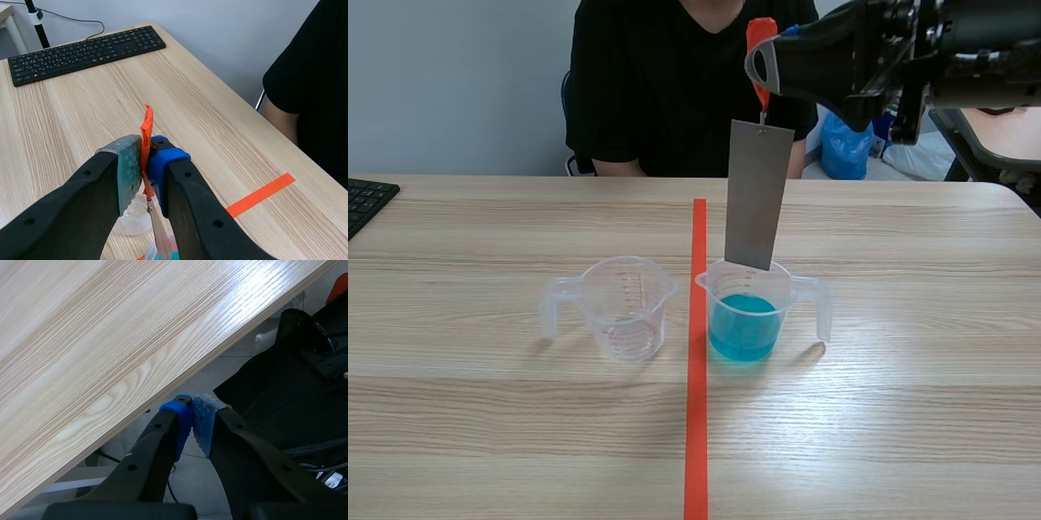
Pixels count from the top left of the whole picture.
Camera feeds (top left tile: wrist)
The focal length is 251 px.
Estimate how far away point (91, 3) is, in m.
0.83
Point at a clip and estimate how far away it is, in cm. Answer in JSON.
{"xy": [146, 141], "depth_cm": 12.1}
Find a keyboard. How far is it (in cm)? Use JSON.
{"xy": [85, 50], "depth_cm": 70.0}
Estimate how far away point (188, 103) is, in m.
0.59
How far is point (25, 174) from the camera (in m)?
0.46
